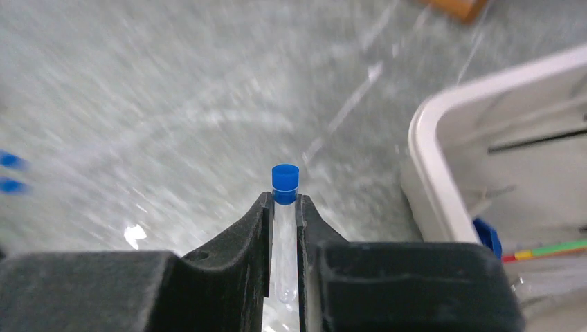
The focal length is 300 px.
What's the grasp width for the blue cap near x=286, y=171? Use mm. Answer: approx. 12 mm
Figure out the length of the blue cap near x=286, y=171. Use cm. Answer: approx. 1.9 cm
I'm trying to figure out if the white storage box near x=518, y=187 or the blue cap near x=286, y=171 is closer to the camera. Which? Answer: the blue cap
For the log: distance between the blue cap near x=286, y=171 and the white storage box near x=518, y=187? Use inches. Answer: approx. 11.0 in
